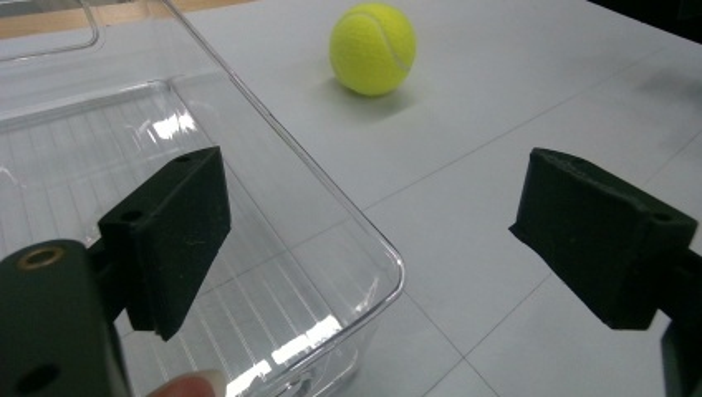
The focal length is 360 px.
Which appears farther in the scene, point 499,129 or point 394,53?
point 499,129

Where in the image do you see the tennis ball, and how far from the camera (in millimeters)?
(371, 48), 249 millimeters

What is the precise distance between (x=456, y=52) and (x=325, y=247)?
273 millimetres

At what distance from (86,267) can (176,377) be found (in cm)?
10.1

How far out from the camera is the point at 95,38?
31.0 cm

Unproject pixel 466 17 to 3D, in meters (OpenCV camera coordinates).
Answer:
(0.140, -0.217, 0.427)

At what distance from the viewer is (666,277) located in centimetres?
6.7

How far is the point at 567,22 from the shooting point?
18.17 inches

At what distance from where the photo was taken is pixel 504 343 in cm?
16.7

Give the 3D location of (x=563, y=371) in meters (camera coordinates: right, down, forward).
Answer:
(0.098, 0.079, 0.162)

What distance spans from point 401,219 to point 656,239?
145 mm

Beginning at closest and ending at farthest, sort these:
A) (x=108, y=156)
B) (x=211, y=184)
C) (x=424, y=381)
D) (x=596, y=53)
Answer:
(x=211, y=184)
(x=424, y=381)
(x=108, y=156)
(x=596, y=53)

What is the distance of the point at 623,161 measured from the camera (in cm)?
27.4

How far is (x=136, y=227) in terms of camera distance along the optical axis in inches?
2.52

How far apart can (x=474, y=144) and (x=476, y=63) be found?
0.425 ft

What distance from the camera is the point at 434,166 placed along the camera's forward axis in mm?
242

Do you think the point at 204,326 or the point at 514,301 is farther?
the point at 514,301

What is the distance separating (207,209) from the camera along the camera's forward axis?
90 mm
